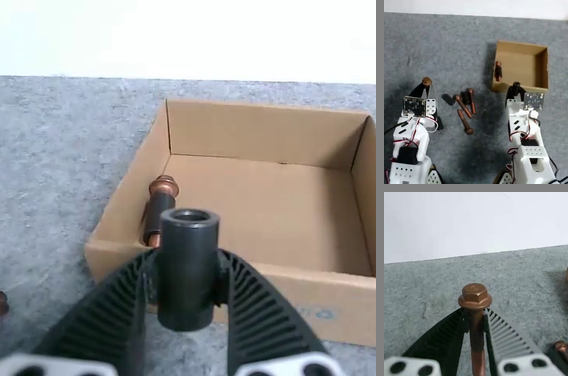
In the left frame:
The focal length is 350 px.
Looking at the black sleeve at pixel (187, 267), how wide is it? 0.8 in
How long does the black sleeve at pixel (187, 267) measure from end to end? 1.6 in
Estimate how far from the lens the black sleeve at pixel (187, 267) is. 4.4 in
